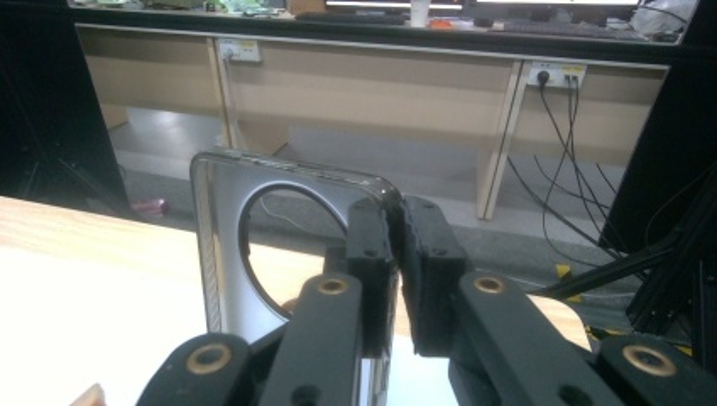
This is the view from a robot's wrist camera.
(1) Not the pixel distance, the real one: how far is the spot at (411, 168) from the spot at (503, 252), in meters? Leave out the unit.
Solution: 0.77
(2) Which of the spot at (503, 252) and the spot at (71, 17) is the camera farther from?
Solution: spot at (503, 252)
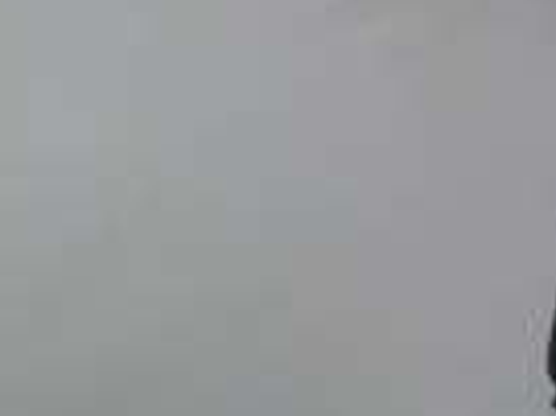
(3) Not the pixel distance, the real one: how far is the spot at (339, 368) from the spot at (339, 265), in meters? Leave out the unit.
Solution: 0.04
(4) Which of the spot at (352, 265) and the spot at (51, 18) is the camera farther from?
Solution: spot at (51, 18)
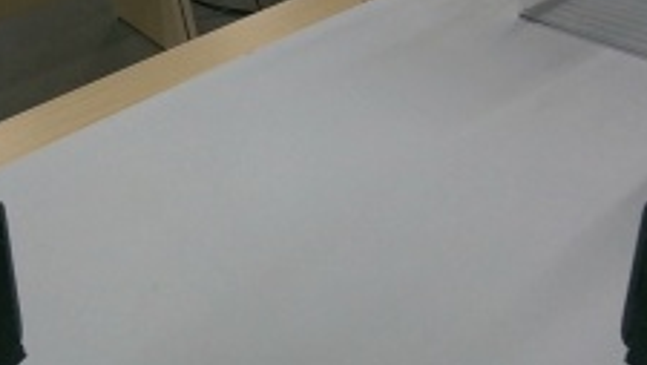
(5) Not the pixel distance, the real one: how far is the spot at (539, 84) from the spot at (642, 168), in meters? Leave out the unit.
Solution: 0.09
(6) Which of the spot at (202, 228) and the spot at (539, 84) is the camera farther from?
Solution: spot at (539, 84)
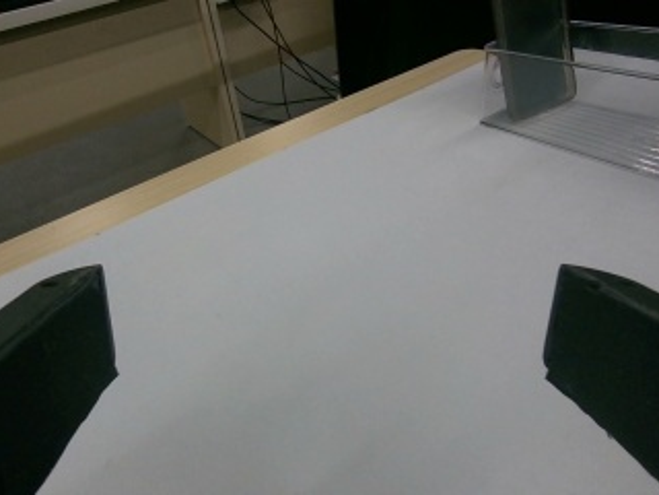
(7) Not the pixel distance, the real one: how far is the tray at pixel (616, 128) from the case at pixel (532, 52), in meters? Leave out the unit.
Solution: 0.10
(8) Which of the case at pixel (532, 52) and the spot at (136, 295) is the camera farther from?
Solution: case at pixel (532, 52)
